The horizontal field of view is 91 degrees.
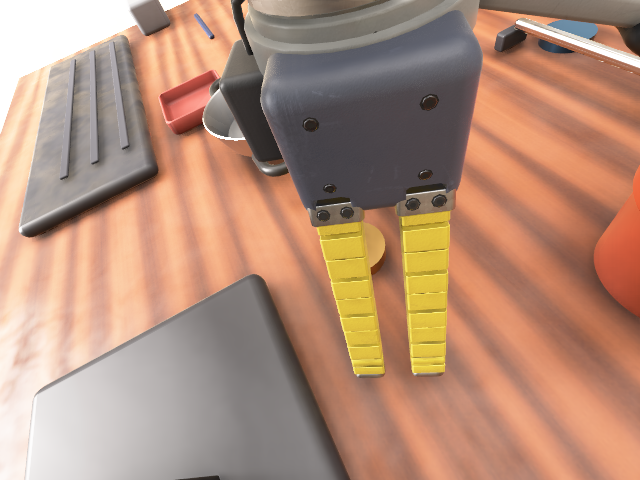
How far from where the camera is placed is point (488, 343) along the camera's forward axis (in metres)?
0.189

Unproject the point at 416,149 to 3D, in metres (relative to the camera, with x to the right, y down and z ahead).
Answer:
(0.026, -0.025, 0.086)

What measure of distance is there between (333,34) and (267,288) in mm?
182

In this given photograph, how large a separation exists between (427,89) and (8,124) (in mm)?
750

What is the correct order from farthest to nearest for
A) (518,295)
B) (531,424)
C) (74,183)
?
(74,183) > (518,295) > (531,424)

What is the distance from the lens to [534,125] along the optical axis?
10.82 inches

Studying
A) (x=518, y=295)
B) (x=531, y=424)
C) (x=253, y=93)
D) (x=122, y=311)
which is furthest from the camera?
(x=122, y=311)

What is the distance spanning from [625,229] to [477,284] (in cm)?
7.9

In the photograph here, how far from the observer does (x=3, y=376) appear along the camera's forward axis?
0.255 m

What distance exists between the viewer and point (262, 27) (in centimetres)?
8.5

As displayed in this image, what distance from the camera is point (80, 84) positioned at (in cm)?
52.1

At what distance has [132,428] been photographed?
0.619 ft

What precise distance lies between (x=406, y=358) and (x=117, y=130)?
17.01 inches

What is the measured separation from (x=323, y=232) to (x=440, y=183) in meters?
0.043

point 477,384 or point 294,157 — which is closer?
point 294,157

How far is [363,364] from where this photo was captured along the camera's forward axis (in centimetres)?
16.3

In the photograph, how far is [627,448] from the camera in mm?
151

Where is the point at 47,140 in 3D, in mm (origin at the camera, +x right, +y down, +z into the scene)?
(-374, -137, 434)

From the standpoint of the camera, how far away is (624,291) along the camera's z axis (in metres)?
0.176

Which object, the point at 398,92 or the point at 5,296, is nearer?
the point at 398,92

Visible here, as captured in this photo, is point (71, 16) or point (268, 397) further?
point (71, 16)

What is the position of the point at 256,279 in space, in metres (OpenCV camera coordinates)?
(-0.046, 0.029, 0.230)

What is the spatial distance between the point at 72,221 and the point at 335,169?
0.378 m
